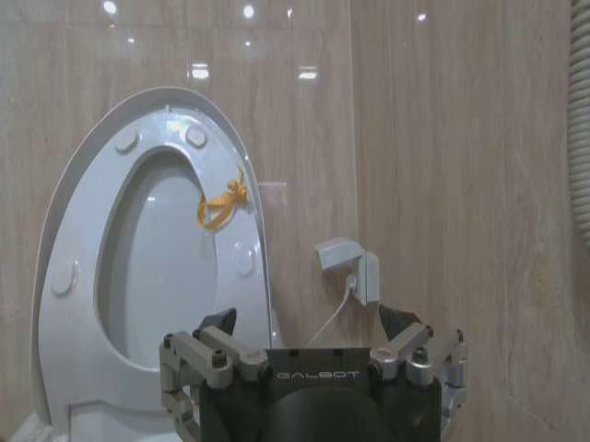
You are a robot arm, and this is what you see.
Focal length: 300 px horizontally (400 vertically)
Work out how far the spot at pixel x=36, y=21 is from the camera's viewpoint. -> 29.8 inches
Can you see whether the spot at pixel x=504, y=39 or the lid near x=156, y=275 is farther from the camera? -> the lid near x=156, y=275
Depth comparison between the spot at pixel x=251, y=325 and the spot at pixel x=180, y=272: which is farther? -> the spot at pixel x=180, y=272
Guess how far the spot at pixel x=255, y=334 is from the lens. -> 18.4 inches
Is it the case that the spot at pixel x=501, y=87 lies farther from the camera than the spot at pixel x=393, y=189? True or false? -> false
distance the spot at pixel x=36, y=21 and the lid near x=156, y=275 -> 25.8 inches
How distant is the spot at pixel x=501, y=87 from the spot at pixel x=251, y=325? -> 16.5 inches
